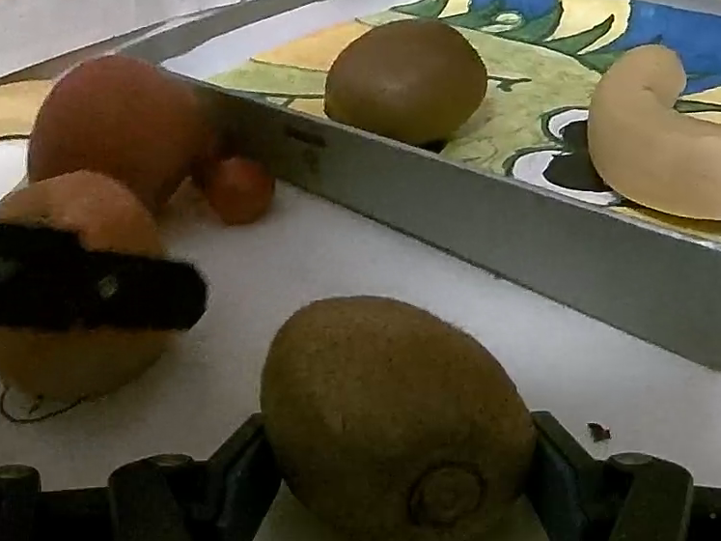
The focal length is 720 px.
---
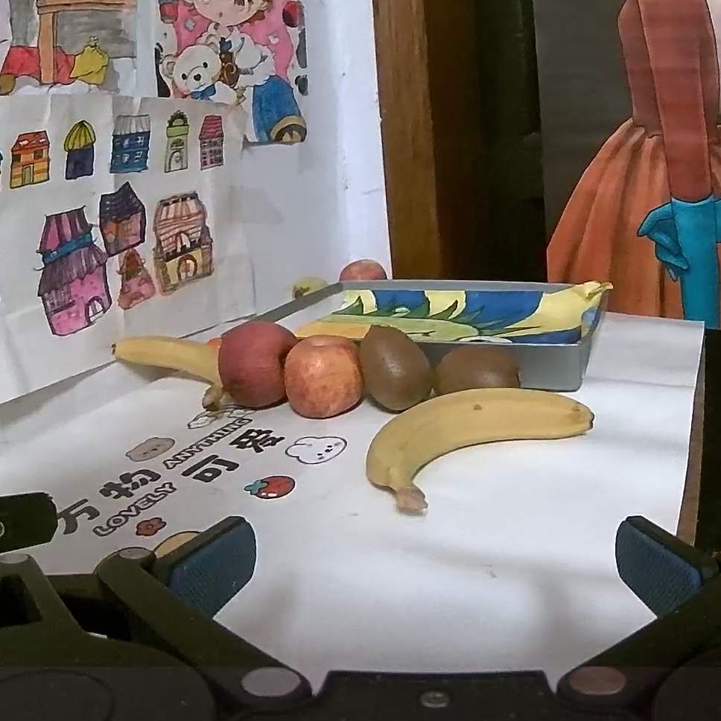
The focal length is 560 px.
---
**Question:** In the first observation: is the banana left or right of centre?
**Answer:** right

